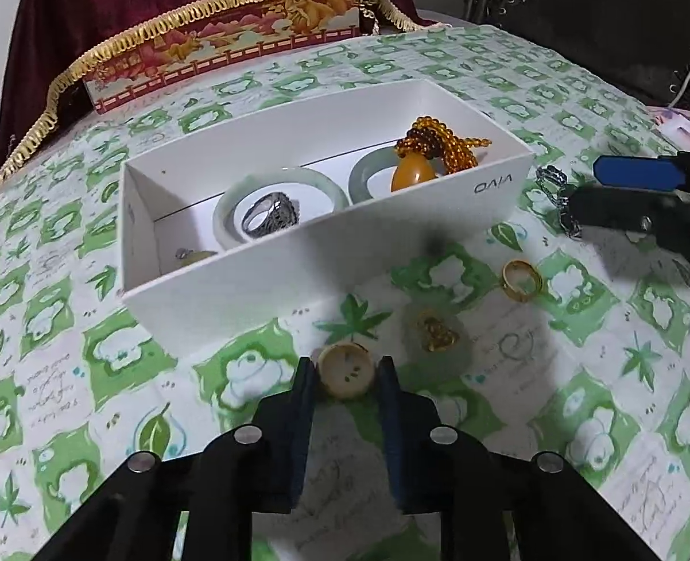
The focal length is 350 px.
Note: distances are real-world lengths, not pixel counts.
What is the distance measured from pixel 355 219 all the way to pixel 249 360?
0.067 meters

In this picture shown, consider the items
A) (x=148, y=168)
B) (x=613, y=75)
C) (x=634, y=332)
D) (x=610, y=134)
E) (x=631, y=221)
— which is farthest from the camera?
(x=613, y=75)

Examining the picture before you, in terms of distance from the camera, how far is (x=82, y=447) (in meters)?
0.102

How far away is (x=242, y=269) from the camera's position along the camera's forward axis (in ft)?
0.376

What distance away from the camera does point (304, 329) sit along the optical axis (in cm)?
14.0

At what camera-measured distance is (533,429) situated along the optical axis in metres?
0.108

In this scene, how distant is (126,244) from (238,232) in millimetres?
62

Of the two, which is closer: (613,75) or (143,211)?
(143,211)

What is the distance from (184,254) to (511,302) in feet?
0.514

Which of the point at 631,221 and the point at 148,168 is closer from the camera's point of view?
the point at 631,221

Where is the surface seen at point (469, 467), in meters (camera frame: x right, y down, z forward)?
(0.027, 0.040, 0.064)

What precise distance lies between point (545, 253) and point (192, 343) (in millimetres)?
171

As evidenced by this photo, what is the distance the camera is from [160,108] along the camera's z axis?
0.288 m

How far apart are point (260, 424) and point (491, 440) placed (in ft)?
0.260

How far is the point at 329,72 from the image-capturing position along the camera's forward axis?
0.313 meters

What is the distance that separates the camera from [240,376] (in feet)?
0.420

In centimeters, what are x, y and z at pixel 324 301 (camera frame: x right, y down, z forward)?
(-0.9, 0.9, 14.9)

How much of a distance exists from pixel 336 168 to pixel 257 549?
0.630 feet

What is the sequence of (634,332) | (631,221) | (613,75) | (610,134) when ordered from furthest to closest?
1. (613,75)
2. (610,134)
3. (634,332)
4. (631,221)

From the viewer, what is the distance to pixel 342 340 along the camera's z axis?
0.448 feet

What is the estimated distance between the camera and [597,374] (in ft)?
0.385

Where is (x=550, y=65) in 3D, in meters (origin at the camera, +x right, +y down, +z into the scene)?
(0.286, -0.300, 0.363)

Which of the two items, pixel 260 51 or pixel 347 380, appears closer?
pixel 347 380
